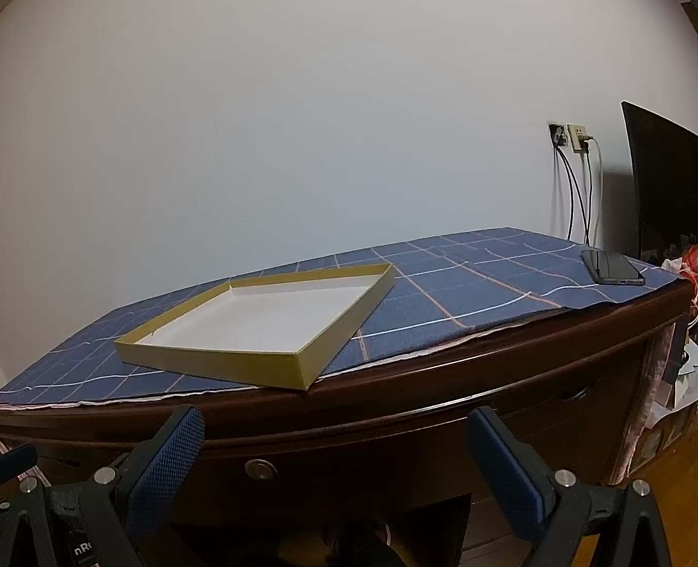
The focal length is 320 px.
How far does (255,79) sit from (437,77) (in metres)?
0.429

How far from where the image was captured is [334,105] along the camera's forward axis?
2.112 feet

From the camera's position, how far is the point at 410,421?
0.732 feet

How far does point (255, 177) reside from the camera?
2.180 feet

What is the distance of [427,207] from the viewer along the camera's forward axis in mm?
725

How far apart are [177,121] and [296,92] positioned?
0.930 ft

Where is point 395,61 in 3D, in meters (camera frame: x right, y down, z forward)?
(0.119, -0.536, 0.632)

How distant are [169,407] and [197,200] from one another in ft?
1.854

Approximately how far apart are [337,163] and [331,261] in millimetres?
222

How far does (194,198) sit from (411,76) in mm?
584

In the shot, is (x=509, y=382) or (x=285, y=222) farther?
(x=285, y=222)

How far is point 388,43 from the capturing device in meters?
0.620

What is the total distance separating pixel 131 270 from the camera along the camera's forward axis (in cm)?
67.4

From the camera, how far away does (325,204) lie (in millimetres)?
698

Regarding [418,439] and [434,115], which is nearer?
[418,439]

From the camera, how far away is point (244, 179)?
0.662 meters

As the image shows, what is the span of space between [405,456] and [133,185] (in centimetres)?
79.3

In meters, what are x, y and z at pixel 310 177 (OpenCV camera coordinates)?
(-0.082, -0.236, 0.679)

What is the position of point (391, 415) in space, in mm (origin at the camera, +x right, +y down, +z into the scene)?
(32, 97, 222)

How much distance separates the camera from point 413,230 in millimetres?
734

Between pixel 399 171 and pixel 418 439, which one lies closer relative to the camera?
pixel 418 439
